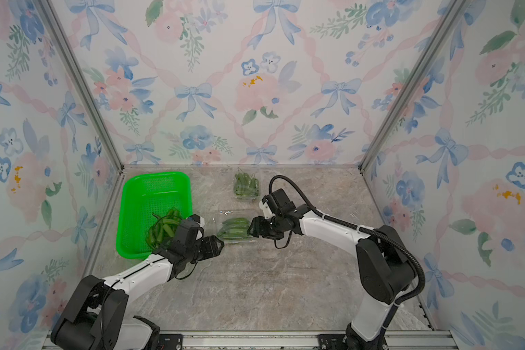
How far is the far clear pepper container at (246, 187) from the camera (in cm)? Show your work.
True size ≈ 12.8 cm
Edges: (232, 184), (261, 190)
Size in the image = sqrt((261 - 232)^2 + (190 - 184)^2) = 30 px
Focal length ≈ 260 px
Depth = focal length * true size / size in the image = 260 * 12.8 / 30 = 110.9 cm
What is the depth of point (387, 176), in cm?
109.7
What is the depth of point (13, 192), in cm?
63.4
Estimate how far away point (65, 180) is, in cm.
86.1
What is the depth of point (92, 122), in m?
1.027
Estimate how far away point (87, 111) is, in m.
0.990
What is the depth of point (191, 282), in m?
0.885
